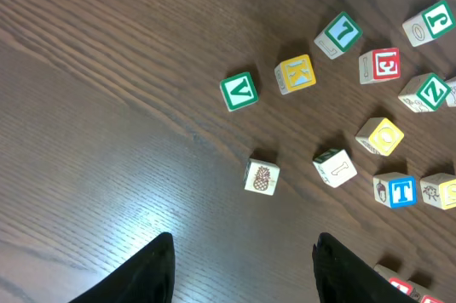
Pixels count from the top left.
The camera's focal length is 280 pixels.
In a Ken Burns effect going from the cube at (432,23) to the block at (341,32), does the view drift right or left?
left

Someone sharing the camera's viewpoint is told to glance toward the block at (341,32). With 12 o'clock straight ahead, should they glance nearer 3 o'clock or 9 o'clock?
3 o'clock

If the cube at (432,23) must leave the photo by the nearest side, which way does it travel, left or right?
right

